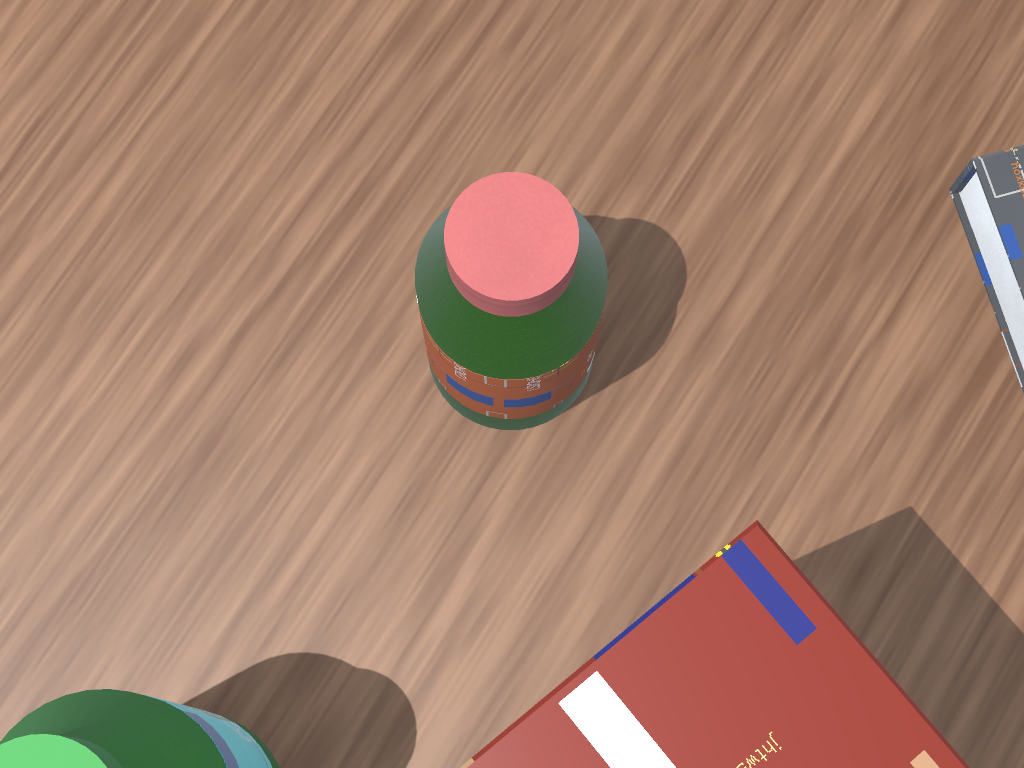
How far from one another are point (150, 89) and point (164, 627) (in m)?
0.155

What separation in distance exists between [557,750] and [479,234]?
0.447 feet

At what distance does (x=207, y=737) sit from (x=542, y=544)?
12.9 cm

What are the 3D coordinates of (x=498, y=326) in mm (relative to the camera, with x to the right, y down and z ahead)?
(-3, -13, 384)

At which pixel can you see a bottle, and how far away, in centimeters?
(511, 301), 36.8 centimeters

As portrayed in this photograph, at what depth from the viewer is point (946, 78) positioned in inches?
19.14

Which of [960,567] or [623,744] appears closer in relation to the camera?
[623,744]

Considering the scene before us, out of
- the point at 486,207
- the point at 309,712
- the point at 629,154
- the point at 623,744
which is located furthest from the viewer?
the point at 629,154

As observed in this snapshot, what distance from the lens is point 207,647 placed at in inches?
17.60

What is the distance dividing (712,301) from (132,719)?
0.211 metres

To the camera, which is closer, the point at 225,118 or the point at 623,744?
the point at 623,744

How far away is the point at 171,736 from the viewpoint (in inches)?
13.16

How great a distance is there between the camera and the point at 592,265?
39.3 cm

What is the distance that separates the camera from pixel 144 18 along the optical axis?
0.490 m

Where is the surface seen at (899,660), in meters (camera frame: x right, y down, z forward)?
(0.103, 0.074, 0.447)

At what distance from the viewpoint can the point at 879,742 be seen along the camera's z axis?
272 mm

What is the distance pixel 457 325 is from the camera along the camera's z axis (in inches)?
15.32

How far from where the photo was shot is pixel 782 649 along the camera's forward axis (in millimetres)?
276
